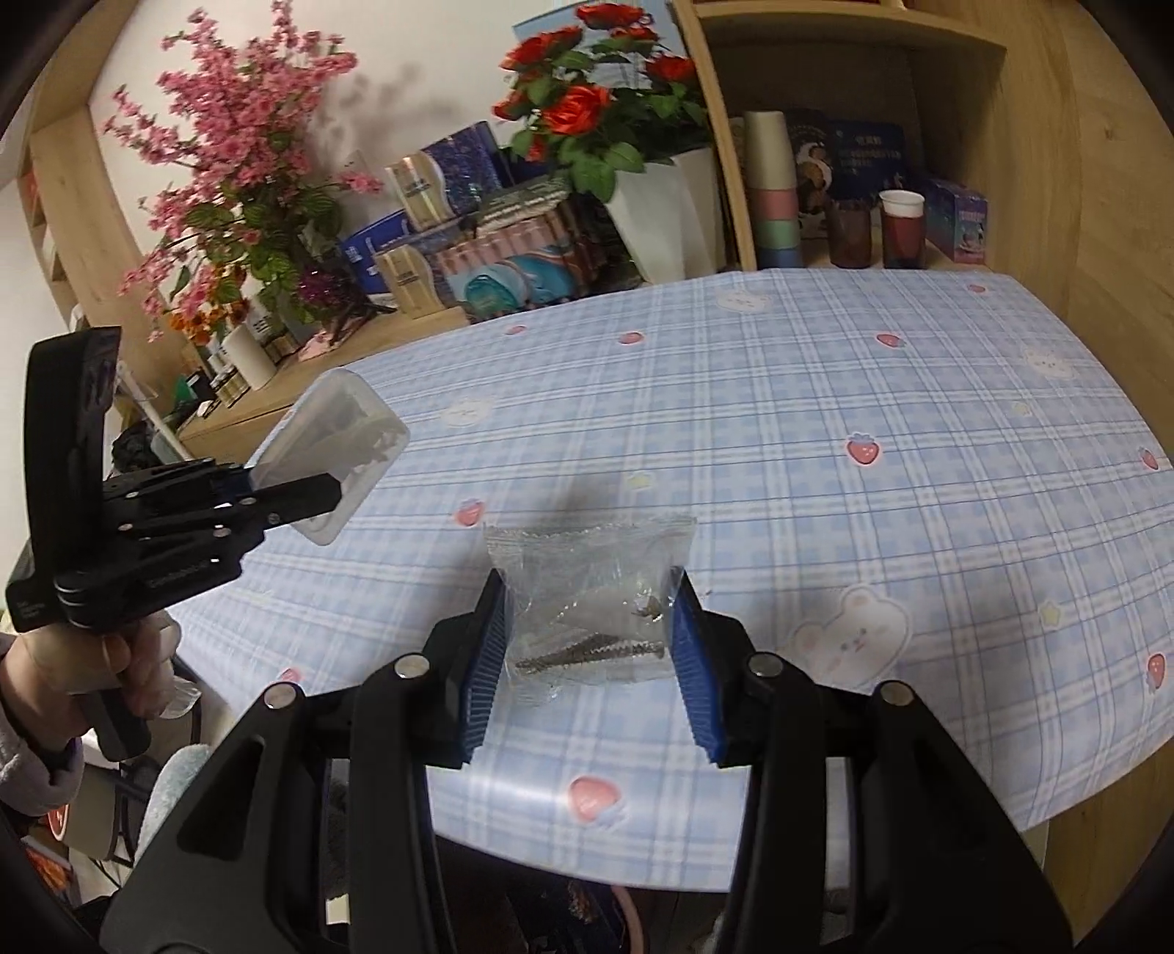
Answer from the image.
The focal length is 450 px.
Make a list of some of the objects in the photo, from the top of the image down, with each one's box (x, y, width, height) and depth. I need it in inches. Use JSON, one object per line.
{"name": "stacked colored cup", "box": [745, 112, 58, 156], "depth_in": 17.0}
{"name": "white flower pot", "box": [672, 147, 54, 131], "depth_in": 20.6}
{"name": "white flower pot", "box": [606, 162, 79, 122], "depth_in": 19.7}
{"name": "pink artificial flower", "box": [335, 172, 48, 22], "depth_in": 28.9}
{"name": "red paper cup", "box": [749, 189, 49, 32], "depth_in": 18.6}
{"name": "brown glass cup", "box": [880, 190, 46, 79], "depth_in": 16.5}
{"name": "brown glass cup", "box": [825, 197, 47, 72], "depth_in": 18.8}
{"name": "purple box", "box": [339, 210, 73, 84], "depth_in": 35.0}
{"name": "white flower pot", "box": [222, 324, 55, 65], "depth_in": 38.1}

